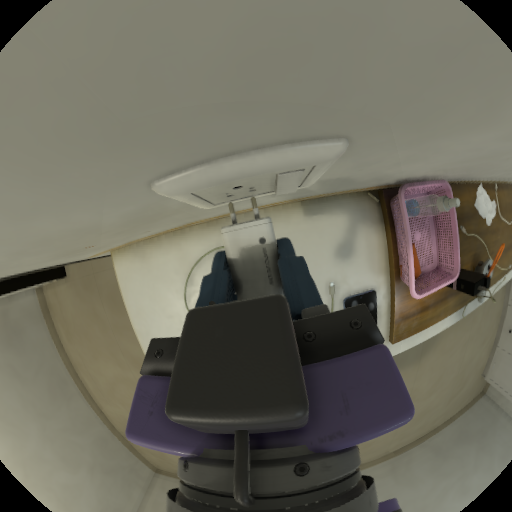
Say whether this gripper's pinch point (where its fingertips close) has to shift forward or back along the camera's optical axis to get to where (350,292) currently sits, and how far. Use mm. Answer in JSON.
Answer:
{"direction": "forward", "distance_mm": 195}

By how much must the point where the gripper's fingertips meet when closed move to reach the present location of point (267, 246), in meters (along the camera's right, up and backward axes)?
(0.009, 0.009, 0.020)

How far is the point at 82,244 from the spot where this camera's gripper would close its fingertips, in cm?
23.1

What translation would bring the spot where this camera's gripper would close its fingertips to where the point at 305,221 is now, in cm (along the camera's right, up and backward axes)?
(9.0, 6.4, -18.4)

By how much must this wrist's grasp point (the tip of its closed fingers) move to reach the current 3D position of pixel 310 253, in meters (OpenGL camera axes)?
(0.100, 0.007, -0.191)

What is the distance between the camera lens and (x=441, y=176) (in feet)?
0.711

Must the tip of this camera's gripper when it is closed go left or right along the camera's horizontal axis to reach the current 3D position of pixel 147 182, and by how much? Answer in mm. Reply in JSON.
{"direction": "left", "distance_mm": 60}

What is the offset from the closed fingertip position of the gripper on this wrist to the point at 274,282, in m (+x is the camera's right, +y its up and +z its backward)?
(0.014, -0.017, 0.017)

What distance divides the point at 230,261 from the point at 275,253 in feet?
0.108

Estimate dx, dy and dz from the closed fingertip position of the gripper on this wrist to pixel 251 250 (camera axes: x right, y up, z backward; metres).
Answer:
(-0.002, 0.006, 0.019)

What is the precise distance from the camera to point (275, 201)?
293 millimetres

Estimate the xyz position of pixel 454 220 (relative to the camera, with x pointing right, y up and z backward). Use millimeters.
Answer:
(396, 71, -246)

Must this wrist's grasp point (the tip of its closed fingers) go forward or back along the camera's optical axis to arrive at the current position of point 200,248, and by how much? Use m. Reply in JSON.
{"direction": "forward", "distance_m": 0.201}

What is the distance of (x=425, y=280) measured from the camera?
29.6 cm

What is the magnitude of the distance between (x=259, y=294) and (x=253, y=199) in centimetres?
7.2

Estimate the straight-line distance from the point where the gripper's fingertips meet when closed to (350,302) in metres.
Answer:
0.279

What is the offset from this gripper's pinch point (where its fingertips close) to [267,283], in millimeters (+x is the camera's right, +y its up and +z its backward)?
(9, -18, 16)

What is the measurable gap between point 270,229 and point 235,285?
0.158ft

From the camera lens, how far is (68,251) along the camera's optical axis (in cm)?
19.3

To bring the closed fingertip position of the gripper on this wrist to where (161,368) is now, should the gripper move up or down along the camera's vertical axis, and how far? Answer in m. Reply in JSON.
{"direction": "down", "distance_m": 0.042}
